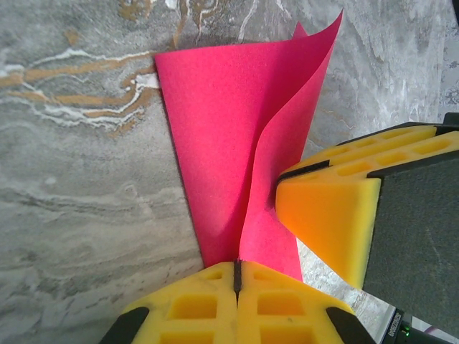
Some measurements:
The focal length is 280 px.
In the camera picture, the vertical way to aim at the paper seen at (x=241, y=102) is up.
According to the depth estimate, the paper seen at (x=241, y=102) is 0.09 metres from the camera.
